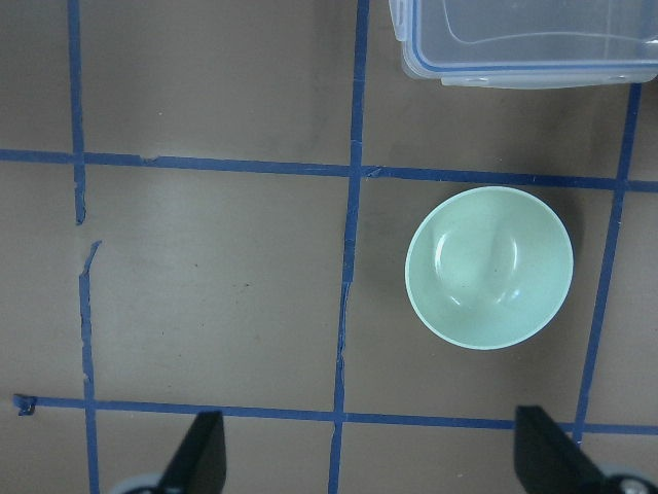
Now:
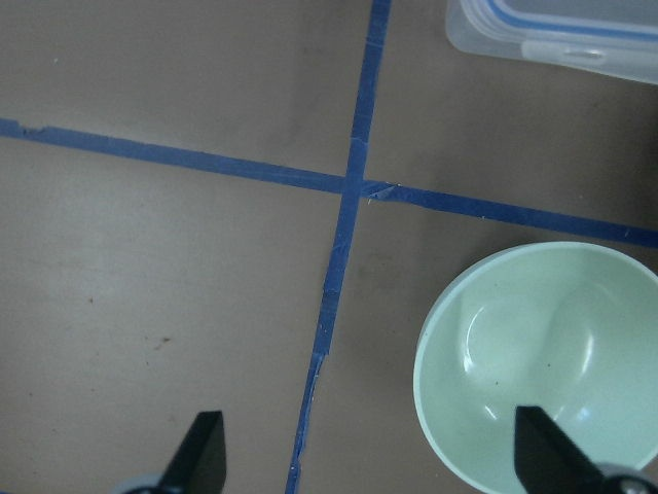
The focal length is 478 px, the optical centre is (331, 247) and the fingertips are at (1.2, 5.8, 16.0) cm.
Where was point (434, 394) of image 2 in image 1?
[422, 295]
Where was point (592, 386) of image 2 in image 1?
[520, 277]
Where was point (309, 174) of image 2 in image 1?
[327, 166]
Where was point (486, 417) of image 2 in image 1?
[458, 307]
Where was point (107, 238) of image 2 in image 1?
[202, 223]
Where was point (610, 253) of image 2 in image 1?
[515, 192]
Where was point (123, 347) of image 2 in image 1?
[220, 293]
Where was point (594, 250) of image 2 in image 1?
[506, 190]
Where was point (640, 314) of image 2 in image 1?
[543, 230]
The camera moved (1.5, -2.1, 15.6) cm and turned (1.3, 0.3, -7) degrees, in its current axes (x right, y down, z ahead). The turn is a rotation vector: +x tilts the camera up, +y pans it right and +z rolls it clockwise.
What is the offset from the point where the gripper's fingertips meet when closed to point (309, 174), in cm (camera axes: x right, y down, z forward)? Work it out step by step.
Match in image 1: (327, 166)
Lens distortion: small
Without the rotation = (327, 166) rotated by (-1.3, -0.3, 7) degrees = (334, 177)
Disparity in x = 334 - 309 = 25 px
Pixels from centre = 334 - 331 = 3 px
Depth = (focal length * move right - pixels from centre * move ahead) / disparity = (478 * 1.5 - 3 * 15.6) / 25 = (717 - 46.8) / 25 = 670.2 / 25 = 26.8 cm
Right of the camera = (x - centre x) * depth / focal length = (309 - 331) * 26.8 / 478 = -1.2 cm
Down from the camera = (y - centre y) * depth / focal length = (174 - 247) * 26.8 / 478 = -4.1 cm
From the fingertips = (right, down, depth) - fingertips = (-1.2, -4.1, 26.8) - (1.2, 5.8, 16.0) = (-2.4, -9.9, 10.8) cm
If I closed now, would that point be between the fingertips? no
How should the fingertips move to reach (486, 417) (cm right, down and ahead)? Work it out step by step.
Match in image 1: (458, 307)
Lens distortion: small
Without the rotation = (458, 307) rotated by (-1.3, -0.3, 7) degrees = (447, 333)
Disparity in y = 333 - 417 = -84 px
Pixels from centre = 333 - 247 = 86 px
Depth = (focal length * move down - pixels from centre * move ahead) / disparity = (478 * (-2.1) - 86 * 15.6) / (-84) = (-1003.8 - 1341.6) / (-84) = -2345.4 / (-84) = 27.9 cm
Right of the camera = (x - centre x) * depth / focal length = (486 - 331) * 27.9 / 478 = 9.0 cm
Down from the camera = (y - centre y) * depth / focal length = (417 - 247) * 27.9 / 478 = 9.9 cm
From the fingertips = (right, down, depth) - fingertips = (9.0, 9.9, 27.9) - (1.2, 5.8, 16.0) = (7.8, 4.1, 11.9) cm
If I closed now, would that point be between the fingertips? no
